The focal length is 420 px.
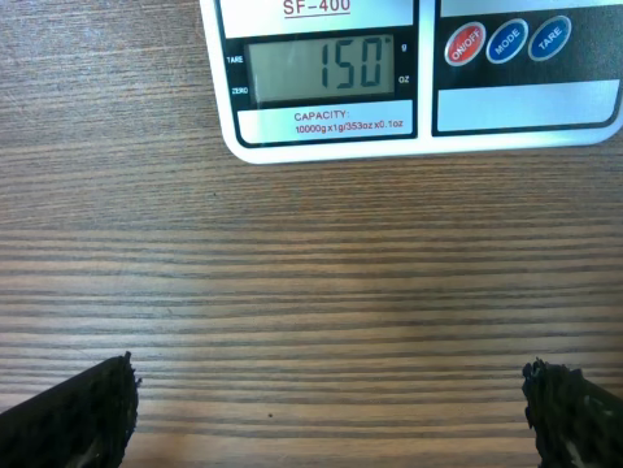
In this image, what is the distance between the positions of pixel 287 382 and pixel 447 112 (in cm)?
14.9

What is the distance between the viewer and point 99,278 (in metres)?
0.206

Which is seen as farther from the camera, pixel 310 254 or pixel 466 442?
pixel 466 442

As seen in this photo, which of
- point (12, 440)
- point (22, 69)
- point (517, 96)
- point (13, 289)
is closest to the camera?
point (12, 440)

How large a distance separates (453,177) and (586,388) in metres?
0.112

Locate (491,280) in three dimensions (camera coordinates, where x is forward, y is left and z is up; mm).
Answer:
(188, -83, -21)

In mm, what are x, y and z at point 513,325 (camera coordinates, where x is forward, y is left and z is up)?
(194, -96, -44)

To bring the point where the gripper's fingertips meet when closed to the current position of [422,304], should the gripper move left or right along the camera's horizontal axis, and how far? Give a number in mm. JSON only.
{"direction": "right", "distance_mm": 47}

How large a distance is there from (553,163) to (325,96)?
100 millimetres

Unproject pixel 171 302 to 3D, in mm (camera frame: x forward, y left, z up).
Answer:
(206, 66, -33)

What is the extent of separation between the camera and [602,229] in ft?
0.578

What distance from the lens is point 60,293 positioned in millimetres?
210

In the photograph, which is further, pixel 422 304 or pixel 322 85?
pixel 422 304

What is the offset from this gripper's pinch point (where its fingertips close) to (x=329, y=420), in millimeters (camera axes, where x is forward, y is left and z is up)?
(125, -4, -64)

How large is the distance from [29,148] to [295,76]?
0.123 meters

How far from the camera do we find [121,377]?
9.2cm

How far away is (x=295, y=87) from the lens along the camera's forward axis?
153mm

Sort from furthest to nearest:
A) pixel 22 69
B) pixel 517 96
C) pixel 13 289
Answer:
pixel 13 289, pixel 22 69, pixel 517 96

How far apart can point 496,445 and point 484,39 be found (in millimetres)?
198

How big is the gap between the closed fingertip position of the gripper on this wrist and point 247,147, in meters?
0.100

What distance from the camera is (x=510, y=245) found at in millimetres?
182

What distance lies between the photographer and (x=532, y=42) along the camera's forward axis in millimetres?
140

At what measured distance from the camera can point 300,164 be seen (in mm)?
180

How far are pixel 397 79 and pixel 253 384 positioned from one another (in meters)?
0.160

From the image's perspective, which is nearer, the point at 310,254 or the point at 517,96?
the point at 517,96

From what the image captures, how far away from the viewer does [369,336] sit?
0.664ft

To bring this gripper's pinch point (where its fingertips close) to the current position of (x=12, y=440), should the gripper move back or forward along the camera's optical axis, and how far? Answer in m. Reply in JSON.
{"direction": "back", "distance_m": 0.031}
